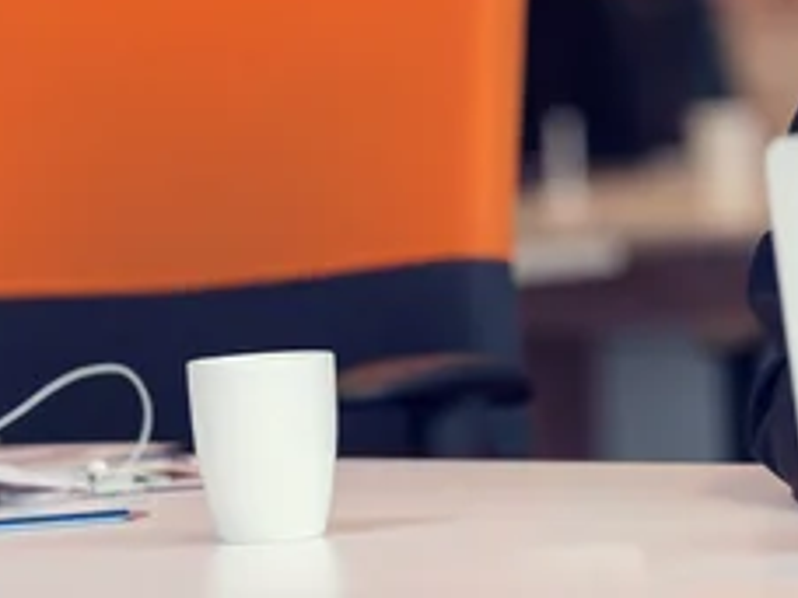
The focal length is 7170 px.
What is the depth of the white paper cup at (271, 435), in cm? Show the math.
Edges: (261, 353), (261, 544)
True size: about 10.7 cm
Apparent size = 544 - 353 = 191 px
Depth = focal length * true size / apparent size = 7170 * 10.7 / 191 = 401.7 cm
